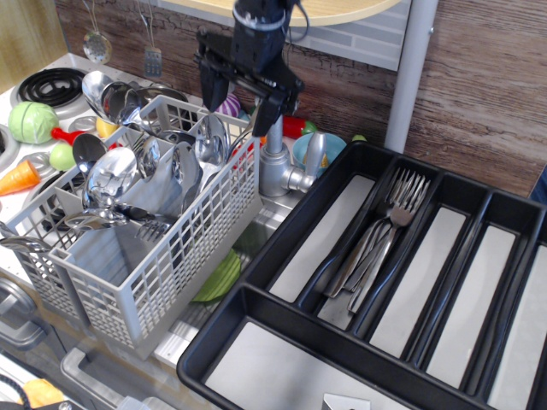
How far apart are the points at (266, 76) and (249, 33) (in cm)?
3.8
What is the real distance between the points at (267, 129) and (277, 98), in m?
0.040
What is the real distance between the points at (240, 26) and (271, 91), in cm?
6.8
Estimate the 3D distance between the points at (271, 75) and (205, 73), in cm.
6.2
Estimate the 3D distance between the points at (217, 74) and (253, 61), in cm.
5.5
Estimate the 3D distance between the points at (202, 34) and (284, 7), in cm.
8.9
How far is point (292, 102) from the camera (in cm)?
43.5
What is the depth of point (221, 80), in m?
0.476
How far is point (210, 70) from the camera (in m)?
0.439
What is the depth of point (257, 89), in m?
0.442
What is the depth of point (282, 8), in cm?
37.6
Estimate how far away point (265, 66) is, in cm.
42.5
